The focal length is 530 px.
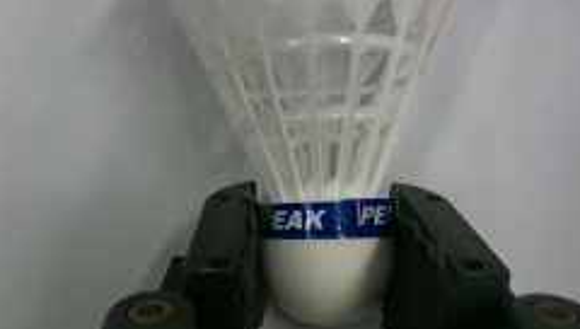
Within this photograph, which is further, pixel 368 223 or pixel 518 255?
pixel 518 255

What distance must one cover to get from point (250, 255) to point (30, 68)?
0.246ft

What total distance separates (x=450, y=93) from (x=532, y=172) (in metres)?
0.025

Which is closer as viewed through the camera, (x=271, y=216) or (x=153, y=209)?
(x=271, y=216)

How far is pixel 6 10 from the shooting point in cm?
12.1

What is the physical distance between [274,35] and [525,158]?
0.236ft

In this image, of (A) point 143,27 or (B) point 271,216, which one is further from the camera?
(A) point 143,27

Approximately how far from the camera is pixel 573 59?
0.126 meters

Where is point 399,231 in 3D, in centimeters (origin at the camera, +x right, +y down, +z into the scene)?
(1.7, 1.1, 8.4)

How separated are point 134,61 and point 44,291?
0.054 m

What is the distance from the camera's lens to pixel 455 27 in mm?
126

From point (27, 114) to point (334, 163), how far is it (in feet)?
0.242

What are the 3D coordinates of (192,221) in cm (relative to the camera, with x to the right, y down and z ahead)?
(-2.1, 1.2, 11.0)

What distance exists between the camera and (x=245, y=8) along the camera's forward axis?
0.075m

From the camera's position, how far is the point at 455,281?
2.65 inches

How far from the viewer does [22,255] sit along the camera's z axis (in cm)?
10.6

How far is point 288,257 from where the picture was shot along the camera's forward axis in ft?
0.266

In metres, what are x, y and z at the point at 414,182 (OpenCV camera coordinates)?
(0.027, 0.004, 0.115)

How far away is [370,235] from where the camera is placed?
0.082 meters

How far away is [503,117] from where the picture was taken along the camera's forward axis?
121 mm

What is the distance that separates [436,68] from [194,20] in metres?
0.064
